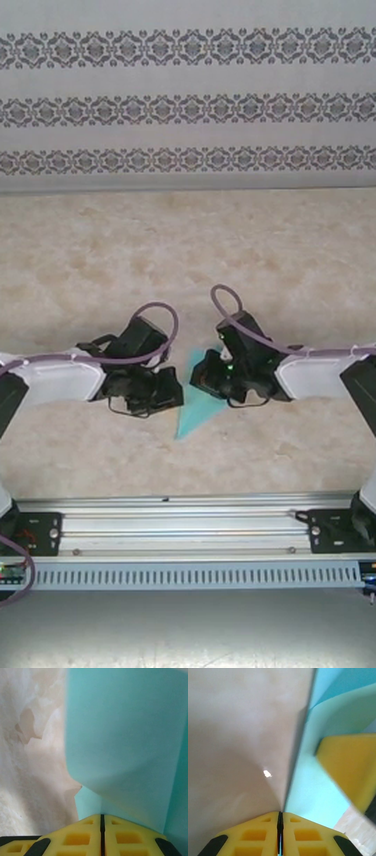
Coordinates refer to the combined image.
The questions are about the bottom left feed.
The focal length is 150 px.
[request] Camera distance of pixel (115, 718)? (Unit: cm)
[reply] 7.0 cm.
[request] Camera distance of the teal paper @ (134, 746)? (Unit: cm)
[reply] 6.7 cm.
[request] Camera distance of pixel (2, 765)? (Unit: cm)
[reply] 20.5 cm.
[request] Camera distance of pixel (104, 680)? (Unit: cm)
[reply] 7.0 cm.
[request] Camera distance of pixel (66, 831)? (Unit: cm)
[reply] 6.9 cm.
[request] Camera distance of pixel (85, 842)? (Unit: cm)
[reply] 7.1 cm.
